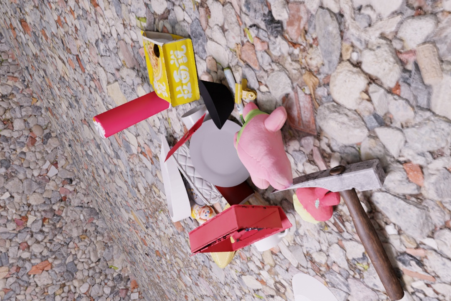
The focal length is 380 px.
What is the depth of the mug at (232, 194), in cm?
102.8
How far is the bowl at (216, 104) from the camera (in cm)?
88.5
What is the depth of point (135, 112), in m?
1.076
